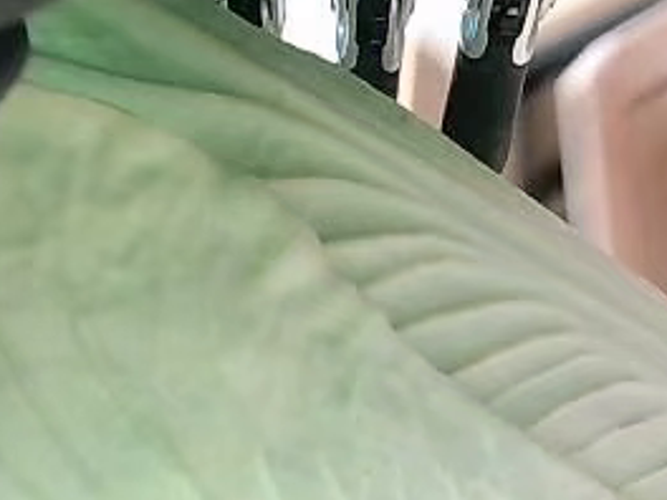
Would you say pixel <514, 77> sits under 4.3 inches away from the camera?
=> No
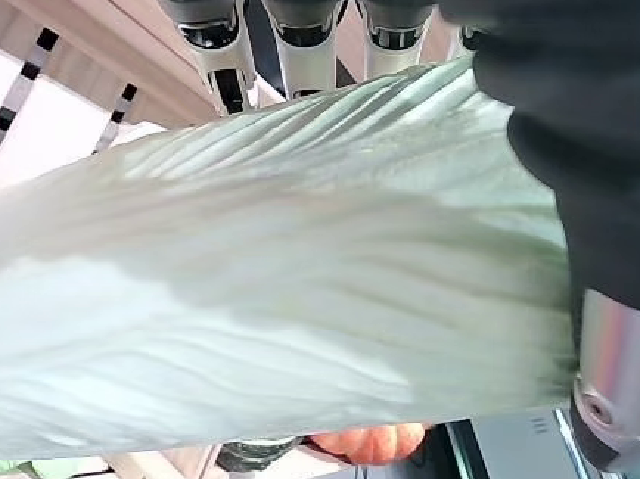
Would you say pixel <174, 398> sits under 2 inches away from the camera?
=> No
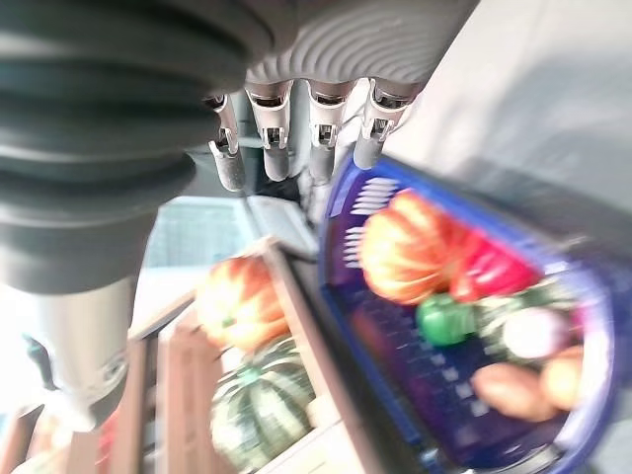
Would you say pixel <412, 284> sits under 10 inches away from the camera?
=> No
